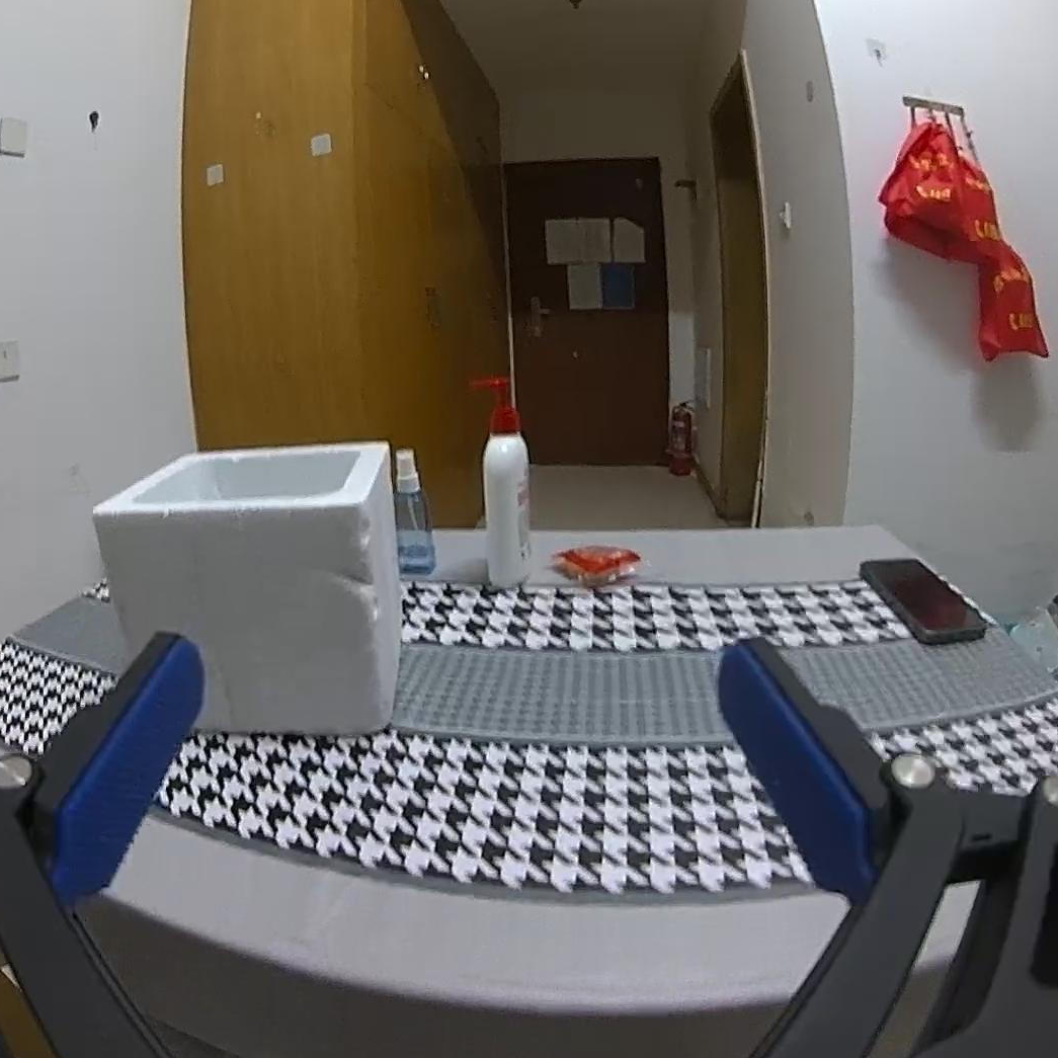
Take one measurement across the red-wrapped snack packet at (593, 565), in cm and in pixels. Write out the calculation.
Physical span ≈ 8.4 cm
Edge pixels: (558, 570), (640, 559)
Apparent span = √((640 − 558)² + (570 − 559)²) = 83 px
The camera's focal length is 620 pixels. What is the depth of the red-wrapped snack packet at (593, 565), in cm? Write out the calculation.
Distance from the camera = focal length × physical span ÷ apparent span = 620 × 8.4 ÷ 83 = 62.7 cm
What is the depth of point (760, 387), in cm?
266.3
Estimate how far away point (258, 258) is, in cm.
166.0
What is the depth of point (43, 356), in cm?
120.9
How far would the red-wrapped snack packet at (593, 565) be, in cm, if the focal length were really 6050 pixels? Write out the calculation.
Distance from the camera = focal length × physical span ÷ apparent span = 6050 × 8.4 ÷ 83 = 612.3 cm
